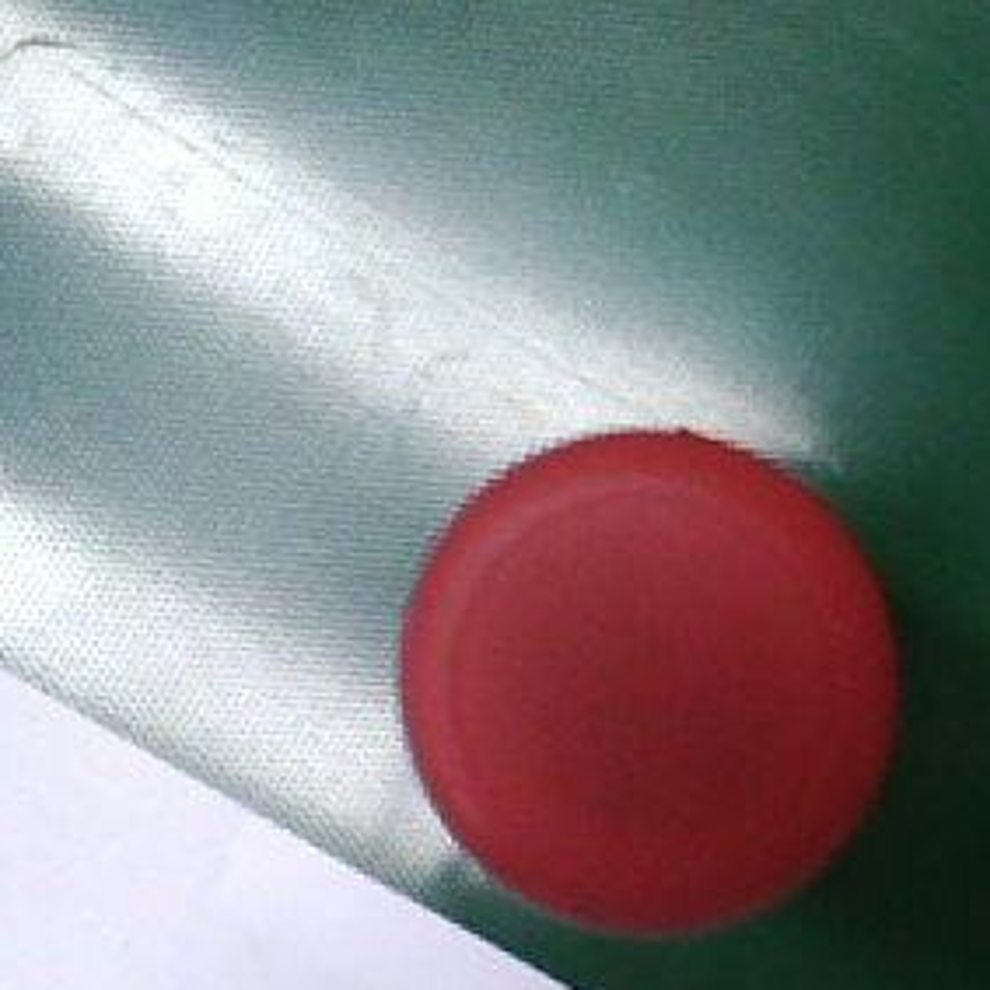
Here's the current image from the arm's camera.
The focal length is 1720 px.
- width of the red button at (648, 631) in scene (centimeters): 3.8
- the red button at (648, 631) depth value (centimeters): 12.9
